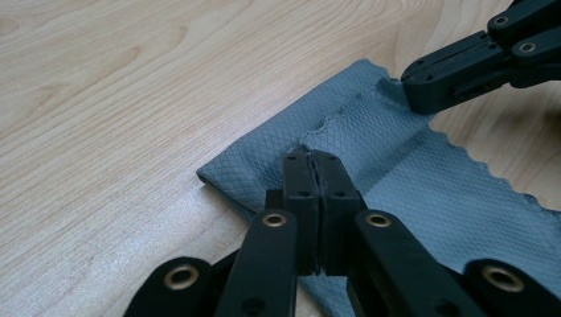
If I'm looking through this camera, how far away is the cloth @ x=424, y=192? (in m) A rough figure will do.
0.14
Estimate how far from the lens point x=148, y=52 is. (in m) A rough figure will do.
0.17
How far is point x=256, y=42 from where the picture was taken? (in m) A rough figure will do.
0.19
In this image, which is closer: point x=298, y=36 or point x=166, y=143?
point x=166, y=143
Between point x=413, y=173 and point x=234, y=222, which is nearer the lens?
point x=234, y=222
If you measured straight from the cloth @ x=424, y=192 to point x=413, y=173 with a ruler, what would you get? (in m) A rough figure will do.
0.01
